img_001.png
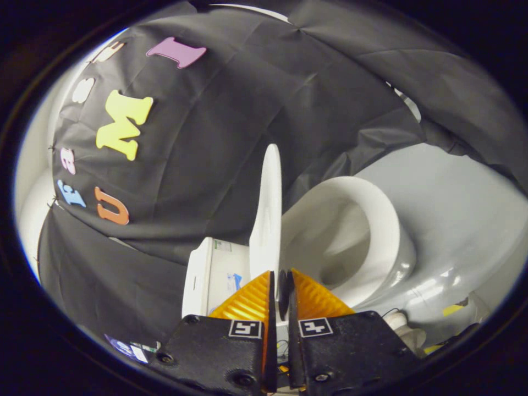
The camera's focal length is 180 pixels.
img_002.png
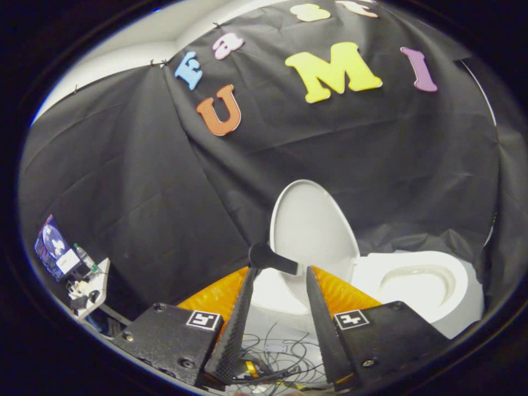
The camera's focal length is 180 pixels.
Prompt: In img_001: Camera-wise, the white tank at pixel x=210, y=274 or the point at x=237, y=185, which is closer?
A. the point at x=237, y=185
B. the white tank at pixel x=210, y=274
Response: B

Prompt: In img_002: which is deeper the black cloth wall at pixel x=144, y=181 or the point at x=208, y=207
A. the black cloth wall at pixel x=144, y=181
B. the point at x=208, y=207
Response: B

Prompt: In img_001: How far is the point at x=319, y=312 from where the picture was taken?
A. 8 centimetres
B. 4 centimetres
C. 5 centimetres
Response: A

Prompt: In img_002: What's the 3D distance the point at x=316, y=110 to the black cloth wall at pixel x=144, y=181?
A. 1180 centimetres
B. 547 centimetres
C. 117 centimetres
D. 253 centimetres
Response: C

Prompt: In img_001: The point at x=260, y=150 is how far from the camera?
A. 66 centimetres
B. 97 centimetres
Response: B

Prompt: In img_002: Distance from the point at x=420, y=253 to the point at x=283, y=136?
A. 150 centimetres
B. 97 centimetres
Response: B

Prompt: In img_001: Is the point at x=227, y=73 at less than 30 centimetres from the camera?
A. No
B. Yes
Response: A

